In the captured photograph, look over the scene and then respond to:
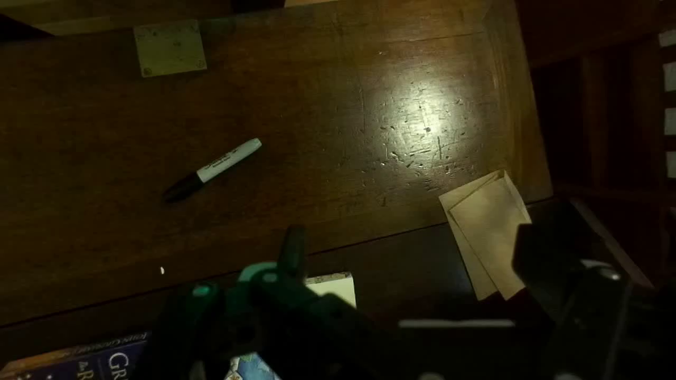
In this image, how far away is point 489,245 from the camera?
560 mm

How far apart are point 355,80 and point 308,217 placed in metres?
0.190

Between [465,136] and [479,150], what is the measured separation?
0.030 metres

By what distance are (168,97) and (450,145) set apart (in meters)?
0.372

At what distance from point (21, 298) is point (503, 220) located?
0.631 meters

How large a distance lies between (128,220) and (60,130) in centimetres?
12.9

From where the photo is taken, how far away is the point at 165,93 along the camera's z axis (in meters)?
0.470

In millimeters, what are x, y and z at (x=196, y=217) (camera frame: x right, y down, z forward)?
(-179, 32, 487)

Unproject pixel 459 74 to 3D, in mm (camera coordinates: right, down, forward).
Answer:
(166, -162, 532)

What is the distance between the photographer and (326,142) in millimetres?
508

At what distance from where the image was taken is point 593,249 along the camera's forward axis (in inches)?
23.08

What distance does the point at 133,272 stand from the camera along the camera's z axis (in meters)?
0.480

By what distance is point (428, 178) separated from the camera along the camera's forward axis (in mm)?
537

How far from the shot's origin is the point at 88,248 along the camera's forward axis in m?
0.469

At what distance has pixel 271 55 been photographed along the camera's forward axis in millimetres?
487

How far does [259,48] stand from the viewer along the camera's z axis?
484 millimetres

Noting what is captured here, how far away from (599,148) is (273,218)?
1.490 ft

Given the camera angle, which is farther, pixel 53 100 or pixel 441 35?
pixel 441 35

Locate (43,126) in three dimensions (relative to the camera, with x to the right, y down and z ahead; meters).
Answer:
(-0.343, -0.076, 0.451)
